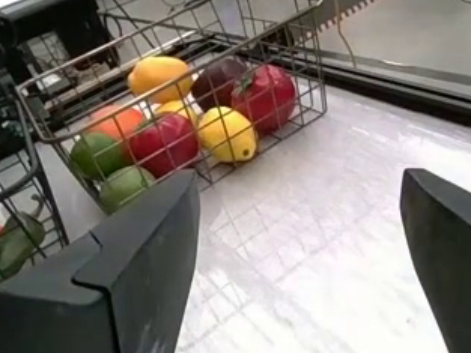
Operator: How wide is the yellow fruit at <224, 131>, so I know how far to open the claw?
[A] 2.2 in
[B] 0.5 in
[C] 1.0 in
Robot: [A]
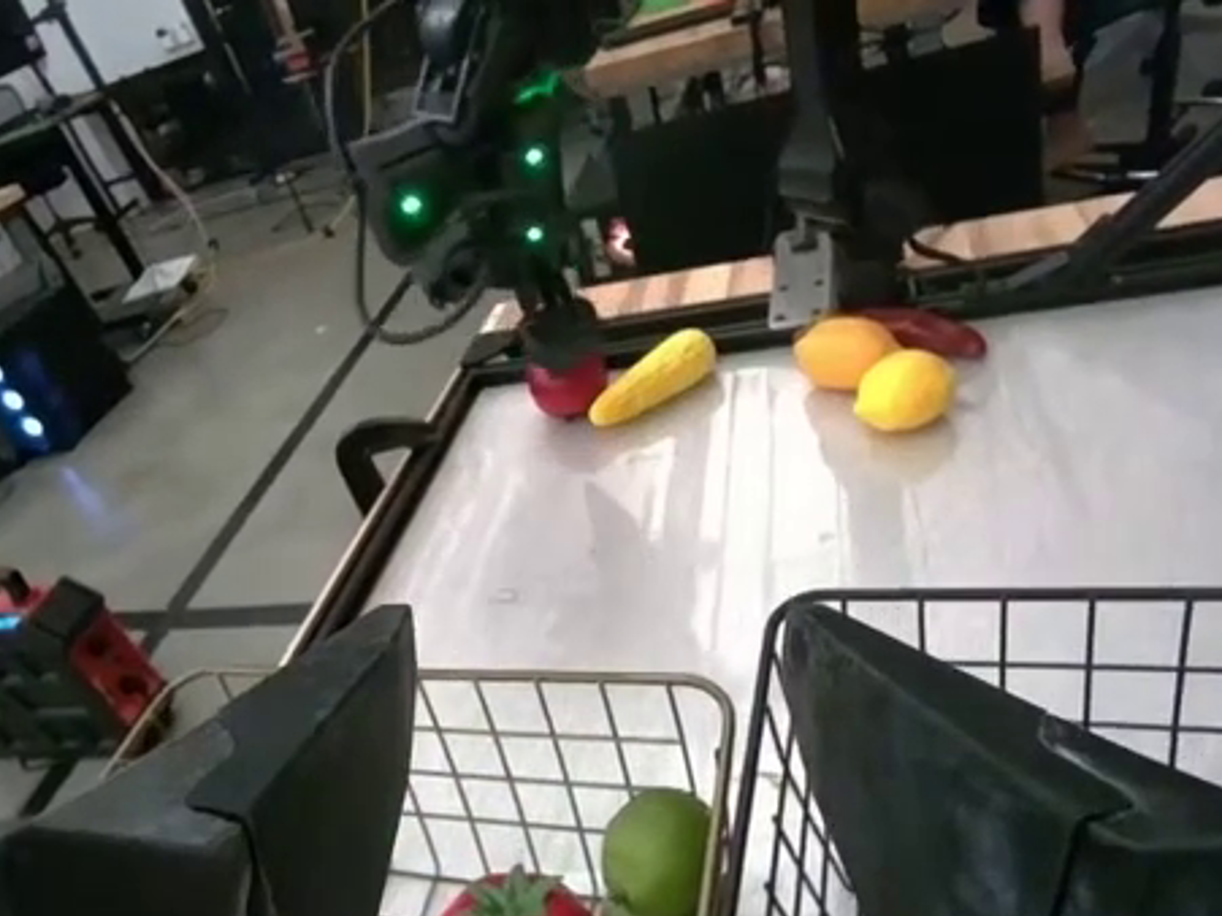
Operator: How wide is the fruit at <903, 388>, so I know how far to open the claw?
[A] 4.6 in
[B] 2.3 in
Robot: [B]
